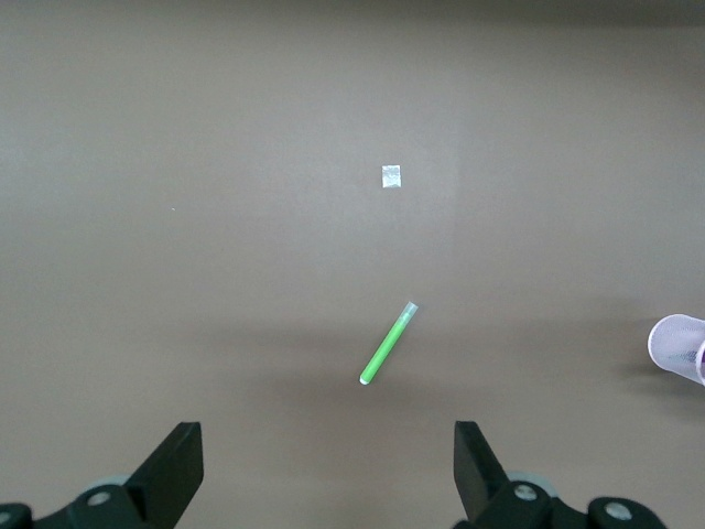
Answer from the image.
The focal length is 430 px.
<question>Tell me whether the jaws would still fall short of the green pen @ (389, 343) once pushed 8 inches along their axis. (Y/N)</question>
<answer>Y</answer>
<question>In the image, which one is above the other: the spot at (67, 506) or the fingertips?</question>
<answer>the fingertips</answer>
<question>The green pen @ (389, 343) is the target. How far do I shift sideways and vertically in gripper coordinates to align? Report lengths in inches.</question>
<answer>right 2 inches / down 3 inches</answer>
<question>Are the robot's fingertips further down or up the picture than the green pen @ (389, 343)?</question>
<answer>down</answer>
